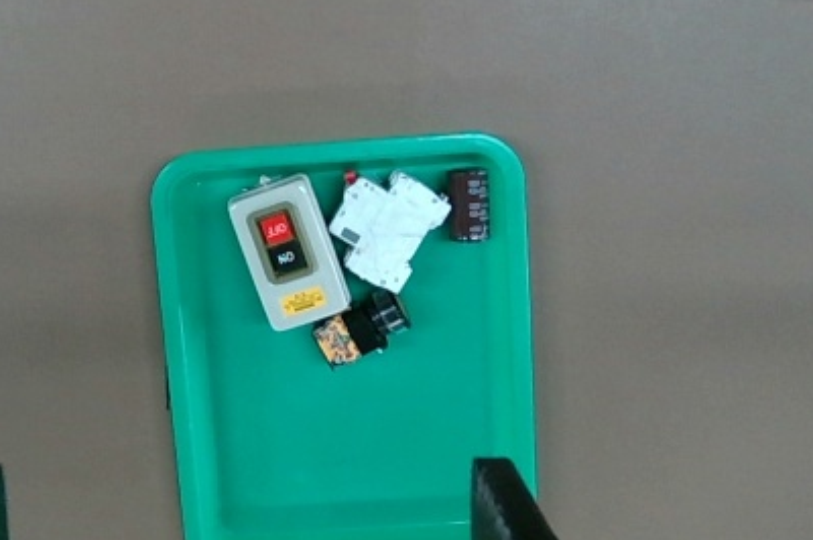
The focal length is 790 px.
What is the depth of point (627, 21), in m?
0.56
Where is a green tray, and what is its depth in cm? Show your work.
Location: (320, 474)
Opposite edges: (168, 371), (531, 349)
Size in pixels = √((531 − 168)² + (371 − 349)²) = 364 px
Real size ≈ 26.4 cm
Depth = focal length × real size / size in pixels = 790 × 26.4 / 364 = 57.3 cm
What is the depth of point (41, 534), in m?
0.63
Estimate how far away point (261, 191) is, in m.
0.54
